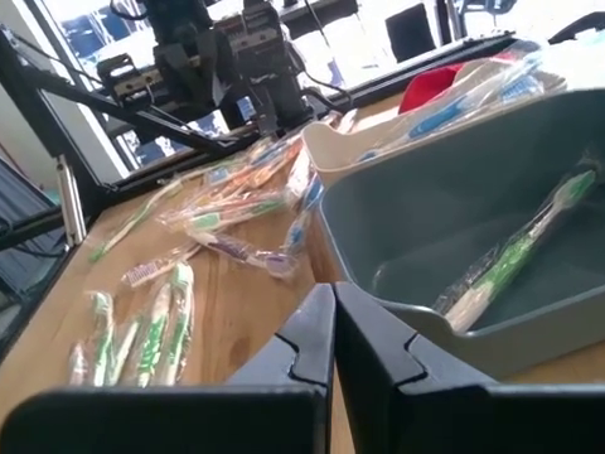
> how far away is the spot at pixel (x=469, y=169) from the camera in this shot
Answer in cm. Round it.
29 cm
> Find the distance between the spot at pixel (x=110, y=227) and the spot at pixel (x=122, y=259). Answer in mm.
136 mm
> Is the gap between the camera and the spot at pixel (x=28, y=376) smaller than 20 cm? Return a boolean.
false
